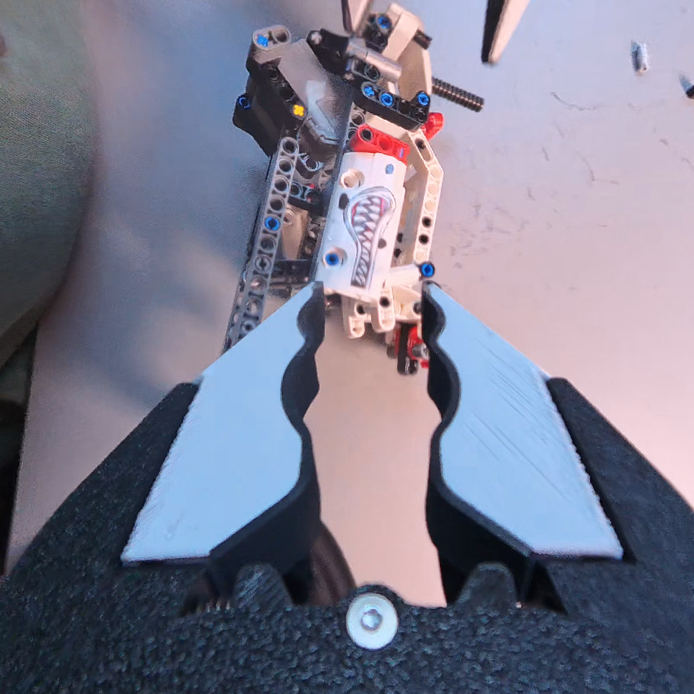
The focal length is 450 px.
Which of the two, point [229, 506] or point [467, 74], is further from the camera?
Point [467, 74]
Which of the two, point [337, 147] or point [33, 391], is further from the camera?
Point [33, 391]
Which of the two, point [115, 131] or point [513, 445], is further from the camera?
Point [115, 131]
